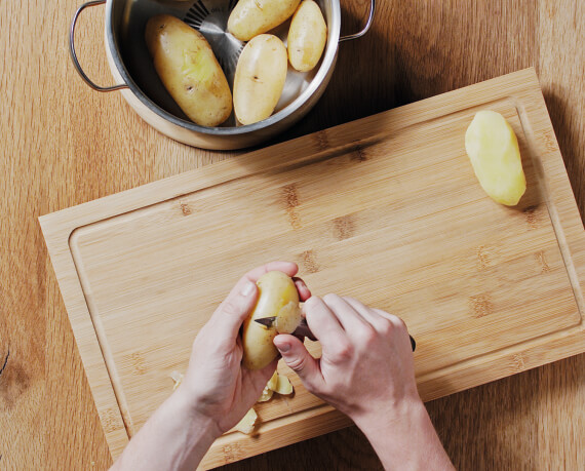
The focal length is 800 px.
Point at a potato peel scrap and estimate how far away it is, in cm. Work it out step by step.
Position in the image: (276, 387)
Edges: (257, 400), (288, 380)
Size in the image = √((288 − 257)² + (400 − 380)²) = 37 px
True size ≈ 3.9 cm
Distance from the camera = focal length × true size ÷ size in the image = 800 × 3.9 ÷ 37 = 84.3 cm
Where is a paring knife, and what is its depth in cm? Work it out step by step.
Position in the image: (305, 328)
Edges: (256, 320), (416, 345)
Size in the image = √((416 − 256)² + (345 − 320)²) = 162 px
True size ≈ 15.2 cm
Distance from the camera = focal length × true size ÷ size in the image = 800 × 15.2 ÷ 162 = 75.1 cm
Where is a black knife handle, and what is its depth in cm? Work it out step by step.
Position in the image: (309, 334)
Edges: (296, 329), (416, 344)
Size in the image = √((416 − 296)² + (344 − 329)²) = 121 px
True size ≈ 11.4 cm
Distance from the camera = focal length × true size ÷ size in the image = 800 × 11.4 ÷ 121 = 75.4 cm
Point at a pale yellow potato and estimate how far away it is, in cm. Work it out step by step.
Position in the image: (189, 70)
Edges: (156, 15), (222, 122)
Size in the image = √((222 − 156)² + (122 − 15)²) = 126 px
True size ≈ 12.1 cm
Distance from the camera = focal length × true size ÷ size in the image = 800 × 12.1 ÷ 126 = 76.8 cm
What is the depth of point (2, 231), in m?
0.863
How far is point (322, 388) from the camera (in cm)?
73.8
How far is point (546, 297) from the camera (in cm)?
83.7
